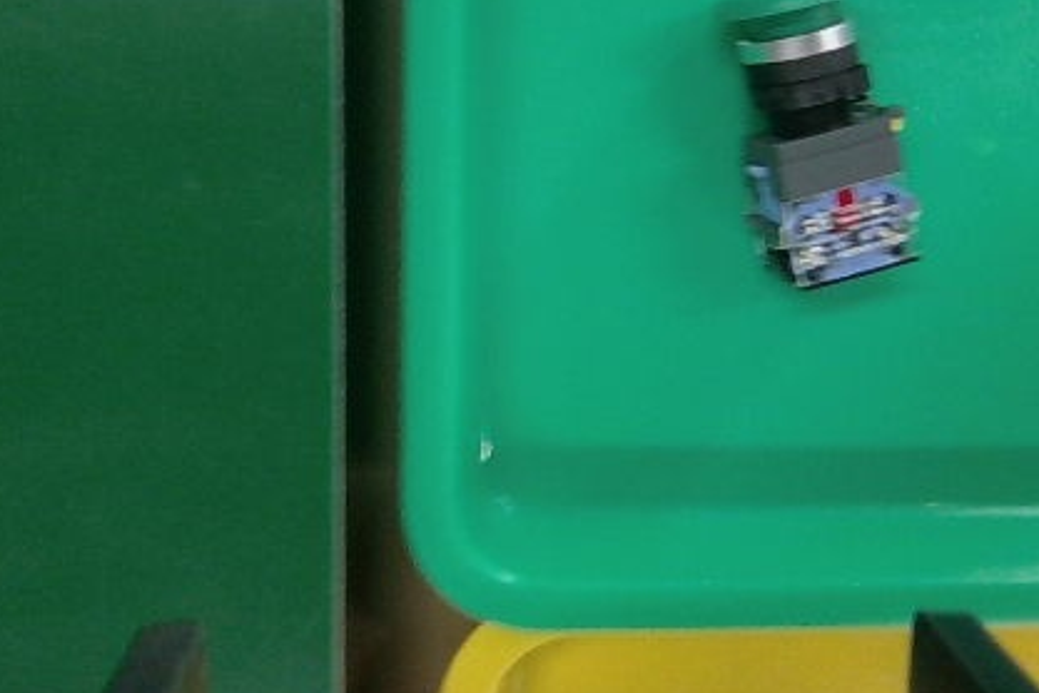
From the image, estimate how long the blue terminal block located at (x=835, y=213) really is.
3 in.
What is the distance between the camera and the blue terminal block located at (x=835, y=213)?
12 in.
